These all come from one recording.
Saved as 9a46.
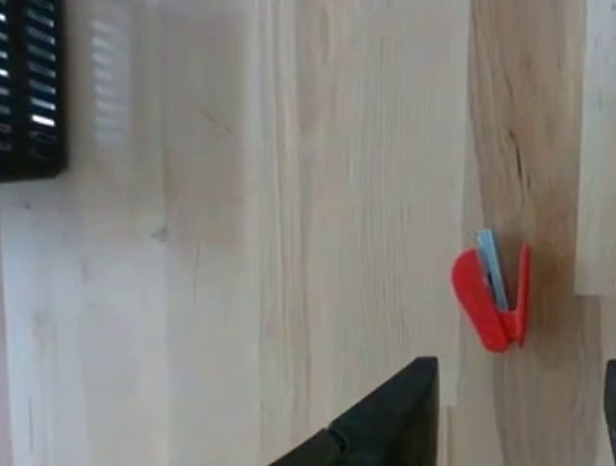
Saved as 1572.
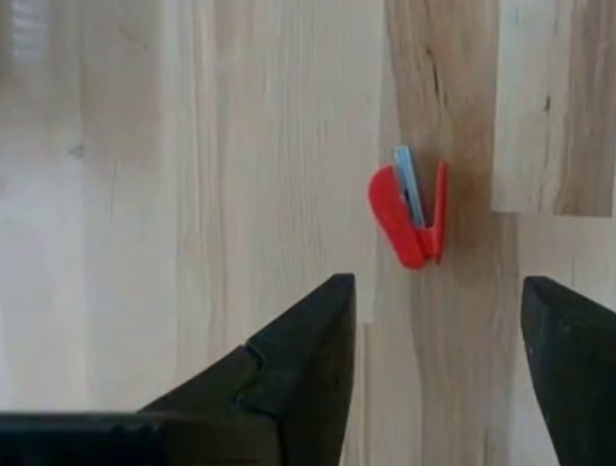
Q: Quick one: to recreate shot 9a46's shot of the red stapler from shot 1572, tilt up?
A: Yes
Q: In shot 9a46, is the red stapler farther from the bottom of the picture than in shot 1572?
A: No
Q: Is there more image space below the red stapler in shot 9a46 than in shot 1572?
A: No
